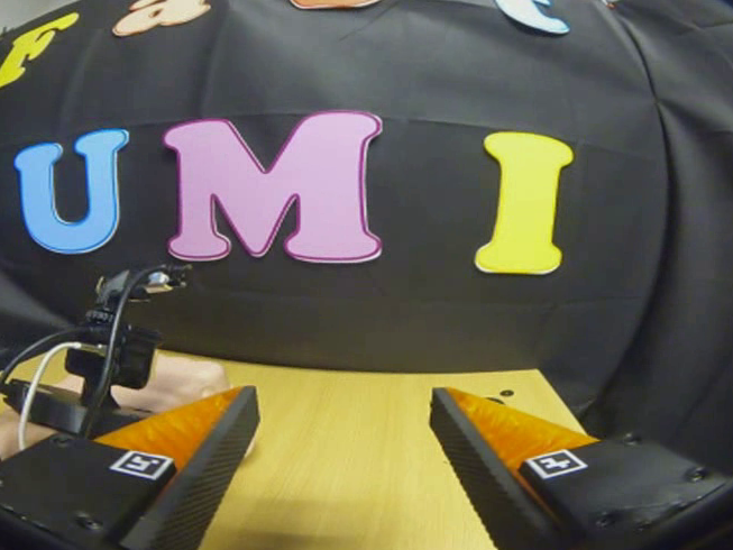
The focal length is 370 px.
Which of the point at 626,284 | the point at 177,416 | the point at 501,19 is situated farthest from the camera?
the point at 626,284

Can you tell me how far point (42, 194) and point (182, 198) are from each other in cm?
36.7

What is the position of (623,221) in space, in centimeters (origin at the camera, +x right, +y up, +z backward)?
(53.5, 11.6, -59.1)

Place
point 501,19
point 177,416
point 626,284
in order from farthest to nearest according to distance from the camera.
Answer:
point 626,284 > point 501,19 > point 177,416

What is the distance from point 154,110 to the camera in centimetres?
52.0

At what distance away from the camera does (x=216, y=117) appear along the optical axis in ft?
1.77

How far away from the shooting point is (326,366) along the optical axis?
0.68 m

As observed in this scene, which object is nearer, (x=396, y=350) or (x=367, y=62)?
(x=367, y=62)

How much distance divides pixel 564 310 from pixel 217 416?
2.265ft

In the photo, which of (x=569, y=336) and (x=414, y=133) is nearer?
(x=414, y=133)

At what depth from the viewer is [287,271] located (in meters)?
0.60

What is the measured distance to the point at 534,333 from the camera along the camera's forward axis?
0.65 m

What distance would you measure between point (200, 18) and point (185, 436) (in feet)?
2.67

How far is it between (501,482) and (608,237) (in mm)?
705

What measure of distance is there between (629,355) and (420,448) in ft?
1.95

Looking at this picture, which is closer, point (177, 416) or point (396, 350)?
point (177, 416)

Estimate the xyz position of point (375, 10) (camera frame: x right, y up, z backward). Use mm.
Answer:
(32, 582, -515)

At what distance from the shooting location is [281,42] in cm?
51.9

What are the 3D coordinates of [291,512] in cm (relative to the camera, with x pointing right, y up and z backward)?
(-8.5, -33.7, -34.4)

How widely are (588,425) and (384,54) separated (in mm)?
1078

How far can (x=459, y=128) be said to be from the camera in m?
0.55

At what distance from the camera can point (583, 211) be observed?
1.915 feet

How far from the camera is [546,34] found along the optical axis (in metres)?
0.52
